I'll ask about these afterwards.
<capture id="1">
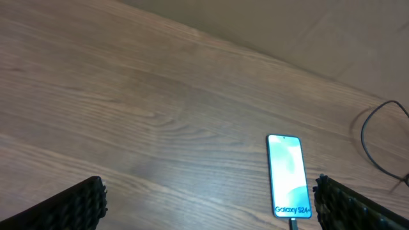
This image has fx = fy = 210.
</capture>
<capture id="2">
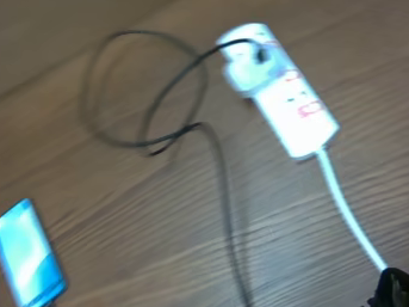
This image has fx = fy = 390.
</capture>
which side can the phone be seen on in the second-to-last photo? right
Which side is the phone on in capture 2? left
